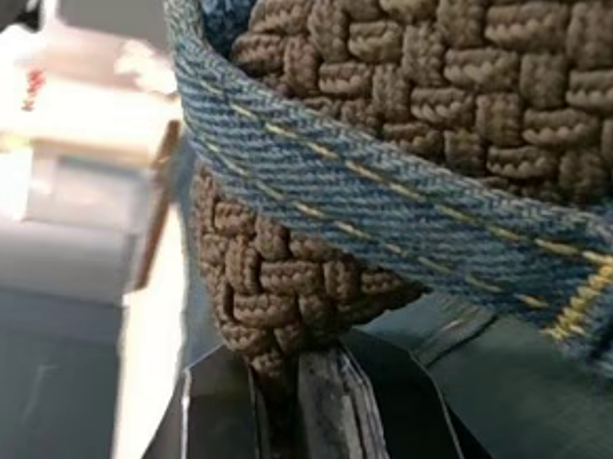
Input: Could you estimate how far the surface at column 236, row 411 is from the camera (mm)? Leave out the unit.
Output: 70
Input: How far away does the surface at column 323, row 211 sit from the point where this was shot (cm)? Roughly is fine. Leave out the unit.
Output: 7
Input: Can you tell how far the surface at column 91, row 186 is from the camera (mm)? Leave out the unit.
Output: 916
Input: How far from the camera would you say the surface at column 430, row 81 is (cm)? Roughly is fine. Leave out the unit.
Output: 7
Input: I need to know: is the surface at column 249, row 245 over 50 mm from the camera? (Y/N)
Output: Y
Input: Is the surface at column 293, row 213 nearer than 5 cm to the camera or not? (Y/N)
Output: N
